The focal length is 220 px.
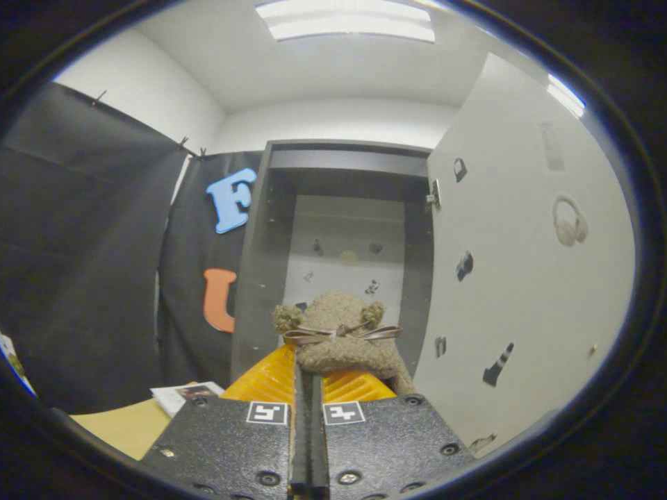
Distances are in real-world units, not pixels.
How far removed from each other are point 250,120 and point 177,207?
1335 mm

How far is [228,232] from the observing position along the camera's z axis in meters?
0.870

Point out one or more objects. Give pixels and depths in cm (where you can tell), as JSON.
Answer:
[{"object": "fuzzy tan shoe", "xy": [342, 336]}, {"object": "small printed card", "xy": [186, 396]}, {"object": "dark grey shoe cabinet", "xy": [262, 278], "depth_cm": 45.5}, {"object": "pale back wall", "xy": [340, 243], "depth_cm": 63.3}, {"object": "black cloth wall", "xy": [83, 264]}]

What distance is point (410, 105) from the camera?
1535 mm

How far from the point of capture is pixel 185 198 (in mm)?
890

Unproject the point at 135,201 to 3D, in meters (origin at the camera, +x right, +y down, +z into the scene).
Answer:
(-0.843, -0.254, 0.659)

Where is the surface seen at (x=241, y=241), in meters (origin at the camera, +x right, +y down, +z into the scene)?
(-0.373, -0.042, 0.859)

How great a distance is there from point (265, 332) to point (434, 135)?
188.2cm

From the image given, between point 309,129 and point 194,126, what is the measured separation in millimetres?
937

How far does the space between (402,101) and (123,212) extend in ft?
7.581

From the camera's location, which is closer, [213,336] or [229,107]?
[213,336]

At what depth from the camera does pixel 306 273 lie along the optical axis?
617mm

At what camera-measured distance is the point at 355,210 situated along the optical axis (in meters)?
0.653

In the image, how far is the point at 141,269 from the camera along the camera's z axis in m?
0.697

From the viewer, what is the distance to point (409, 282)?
1.788 ft

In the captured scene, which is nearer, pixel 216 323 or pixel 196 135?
pixel 216 323

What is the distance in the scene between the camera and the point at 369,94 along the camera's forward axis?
1.572 metres

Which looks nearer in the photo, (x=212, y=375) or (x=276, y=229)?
(x=276, y=229)
